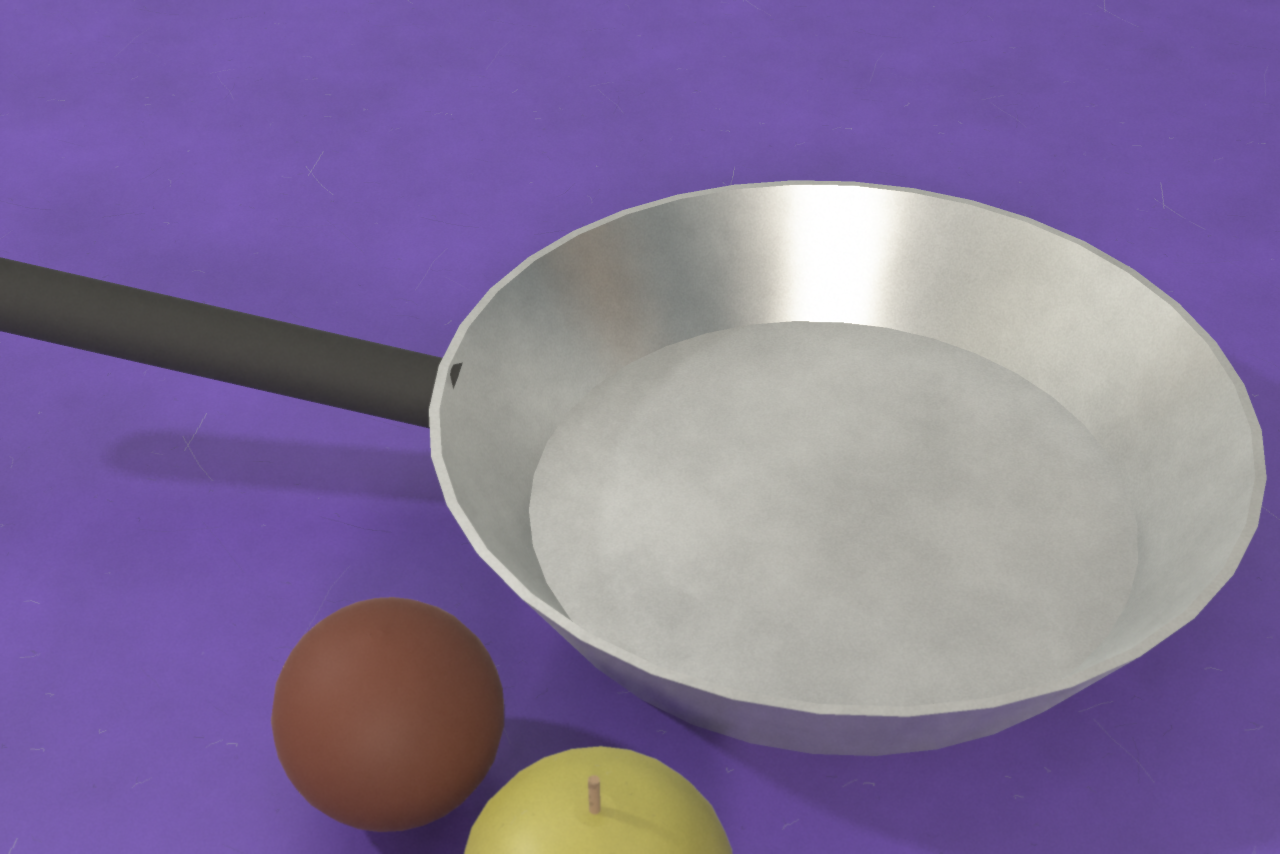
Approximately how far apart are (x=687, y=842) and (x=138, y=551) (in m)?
0.223

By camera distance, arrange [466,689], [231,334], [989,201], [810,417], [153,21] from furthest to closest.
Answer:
[153,21], [989,201], [810,417], [231,334], [466,689]

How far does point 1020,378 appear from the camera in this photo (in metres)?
0.550

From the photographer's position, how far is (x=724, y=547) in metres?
0.489

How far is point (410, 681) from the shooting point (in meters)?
0.384

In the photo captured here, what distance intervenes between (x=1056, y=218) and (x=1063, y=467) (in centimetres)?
15.2

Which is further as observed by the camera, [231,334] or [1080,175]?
[1080,175]

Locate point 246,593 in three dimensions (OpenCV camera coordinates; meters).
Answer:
(-0.116, 0.049, 0.481)

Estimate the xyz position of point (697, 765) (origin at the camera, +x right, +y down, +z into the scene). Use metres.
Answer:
(0.015, 0.090, 0.432)

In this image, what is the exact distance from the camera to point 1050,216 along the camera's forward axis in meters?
0.633

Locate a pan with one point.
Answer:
(795, 450)

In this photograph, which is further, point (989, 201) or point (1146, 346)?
point (989, 201)

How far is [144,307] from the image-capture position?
0.487 m

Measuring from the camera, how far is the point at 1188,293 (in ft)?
1.947

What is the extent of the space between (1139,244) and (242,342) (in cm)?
33.8

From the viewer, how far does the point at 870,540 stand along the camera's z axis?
1.609ft

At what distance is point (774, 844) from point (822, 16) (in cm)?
46.4

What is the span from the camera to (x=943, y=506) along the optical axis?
1.646ft
